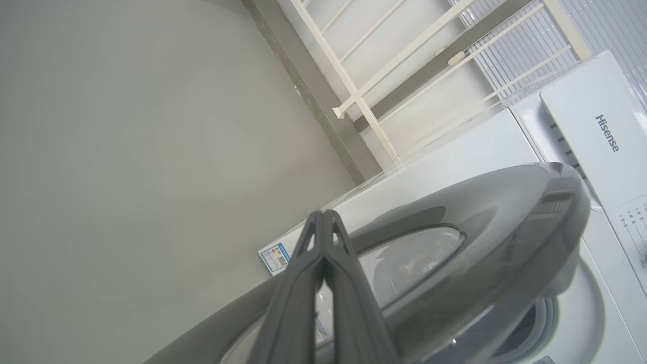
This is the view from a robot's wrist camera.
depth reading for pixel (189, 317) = 55 centimeters
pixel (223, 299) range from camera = 62 centimeters
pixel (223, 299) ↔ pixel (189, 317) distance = 9 centimeters
